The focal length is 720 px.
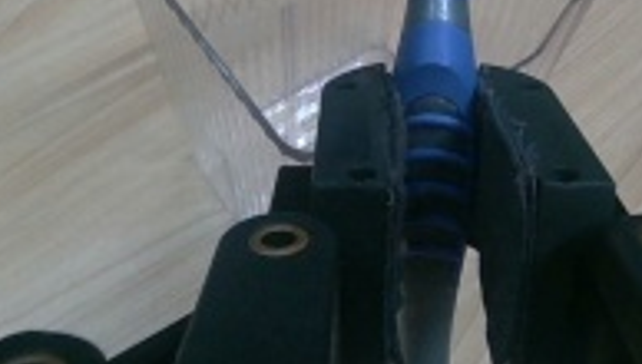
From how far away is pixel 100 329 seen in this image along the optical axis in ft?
0.825

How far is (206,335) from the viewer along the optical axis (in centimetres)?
6.2

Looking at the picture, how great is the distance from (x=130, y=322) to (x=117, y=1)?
0.150m

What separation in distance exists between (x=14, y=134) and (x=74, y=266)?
0.065 m

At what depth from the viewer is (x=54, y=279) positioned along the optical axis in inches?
10.23

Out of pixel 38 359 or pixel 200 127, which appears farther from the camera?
pixel 200 127

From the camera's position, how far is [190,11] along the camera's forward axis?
0.762 ft

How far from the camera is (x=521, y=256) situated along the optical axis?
7.9 cm

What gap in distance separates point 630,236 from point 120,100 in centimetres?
25.5

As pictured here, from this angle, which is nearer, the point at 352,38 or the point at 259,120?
the point at 259,120

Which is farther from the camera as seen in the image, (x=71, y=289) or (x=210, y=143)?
(x=71, y=289)

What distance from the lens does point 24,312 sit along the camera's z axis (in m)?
0.254

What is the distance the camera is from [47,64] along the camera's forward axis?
30.5 centimetres

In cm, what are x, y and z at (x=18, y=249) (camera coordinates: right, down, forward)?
(-10.7, 2.3, 26.5)

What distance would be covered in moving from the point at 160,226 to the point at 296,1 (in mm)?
96

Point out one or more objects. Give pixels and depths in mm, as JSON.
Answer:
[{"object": "toothbrush", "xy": [435, 64], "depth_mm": 99}]

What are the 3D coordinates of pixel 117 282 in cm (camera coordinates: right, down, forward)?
(-7.0, 3.4, 25.9)

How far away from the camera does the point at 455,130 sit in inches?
3.89
